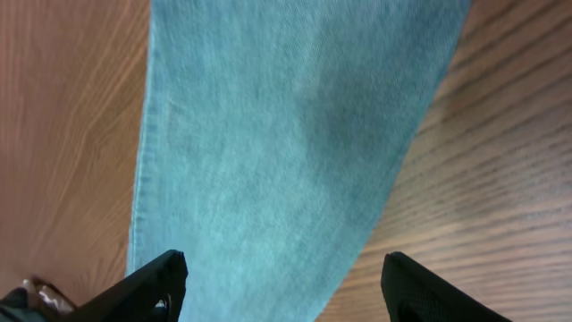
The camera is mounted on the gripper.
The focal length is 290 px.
the denim located at x=286, y=134 ahead of fingertips along the tool axis: 11.0 centimetres
in-hand camera vertical offset from the gripper axis to the denim located at x=286, y=134: up by 0.7 centimetres
